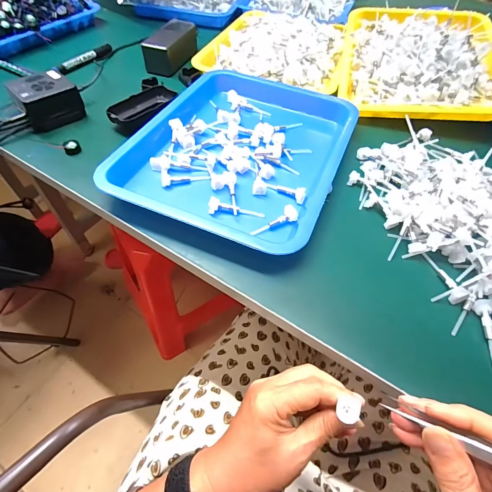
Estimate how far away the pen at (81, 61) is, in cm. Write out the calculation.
Opposite edges: (57, 70), (112, 47)
Real size across the line of sight: about 11.5 cm
Size in the image = sqrt((112 - 57)^2 + (70 - 47)^2) = 60 px
Focal length: about 310 px
Depth = focal length * real size / size in the image = 310 * 11.5 / 60 = 59.4 cm
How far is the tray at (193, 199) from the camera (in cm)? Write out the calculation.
Opposite edges: (103, 160), (309, 238)
Real size across the line of sight: about 30.9 cm
Size in the image = sqrt((309 - 103)^2 + (238 - 160)^2) = 220 px
Depth = focal length * real size / size in the image = 310 * 30.9 / 220 = 43.5 cm
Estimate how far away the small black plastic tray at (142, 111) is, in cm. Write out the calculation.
Opposite edges: (115, 129), (164, 86)
Real size across the line of sight: about 10.4 cm
Size in the image = sqrt((164 - 115)^2 + (129 - 86)^2) = 65 px
Depth = focal length * real size / size in the image = 310 * 10.4 / 65 = 49.6 cm
